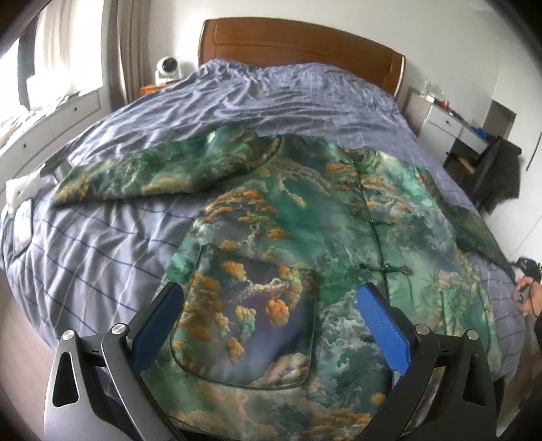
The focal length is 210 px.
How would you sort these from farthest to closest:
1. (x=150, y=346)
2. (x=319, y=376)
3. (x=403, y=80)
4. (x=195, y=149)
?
(x=403, y=80) → (x=195, y=149) → (x=319, y=376) → (x=150, y=346)

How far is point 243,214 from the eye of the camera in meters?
0.274

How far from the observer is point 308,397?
0.457 feet

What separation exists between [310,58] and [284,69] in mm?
310

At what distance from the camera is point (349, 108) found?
0.988m

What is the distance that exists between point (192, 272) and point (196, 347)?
0.078m

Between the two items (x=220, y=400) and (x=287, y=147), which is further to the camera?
(x=287, y=147)

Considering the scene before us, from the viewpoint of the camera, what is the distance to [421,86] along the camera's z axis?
50.31 inches

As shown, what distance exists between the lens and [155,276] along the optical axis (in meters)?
0.219

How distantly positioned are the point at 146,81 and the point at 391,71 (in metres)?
2.399

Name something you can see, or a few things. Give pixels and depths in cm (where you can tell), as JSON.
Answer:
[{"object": "bed", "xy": [102, 237], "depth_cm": 23.6}, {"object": "wooden headboard", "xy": [298, 44]}, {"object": "large green jacket", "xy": [305, 244], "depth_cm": 25.7}]

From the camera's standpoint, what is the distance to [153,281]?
8.43 inches

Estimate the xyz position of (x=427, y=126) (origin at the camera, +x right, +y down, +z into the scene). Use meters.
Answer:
(1.295, -0.800, 1.203)

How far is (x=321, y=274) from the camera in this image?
0.754 feet

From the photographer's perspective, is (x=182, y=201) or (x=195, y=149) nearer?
(x=182, y=201)

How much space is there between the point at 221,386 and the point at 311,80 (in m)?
1.523

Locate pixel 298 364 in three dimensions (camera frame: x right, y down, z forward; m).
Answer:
(0.027, 0.129, 0.160)

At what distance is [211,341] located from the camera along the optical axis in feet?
0.541
